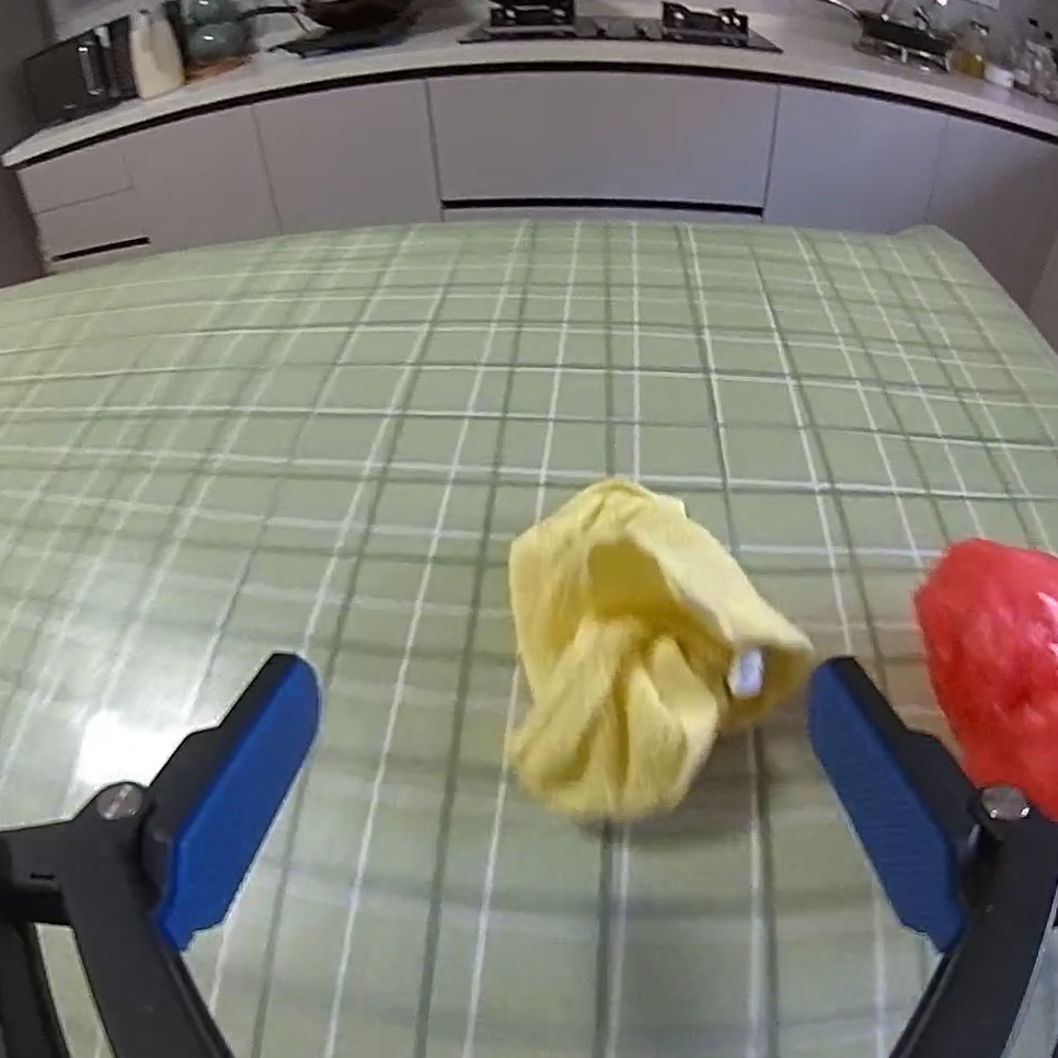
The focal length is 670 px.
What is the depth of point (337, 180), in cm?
142.6
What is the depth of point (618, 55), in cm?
121.1
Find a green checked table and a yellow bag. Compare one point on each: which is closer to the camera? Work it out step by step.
Green checked table: pixel (354, 435), depth ≈ 28.3 cm
Yellow bag: pixel (639, 654), depth ≈ 15.8 cm
Depths: 15.8 < 28.3
Closer: yellow bag
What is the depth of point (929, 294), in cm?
36.4
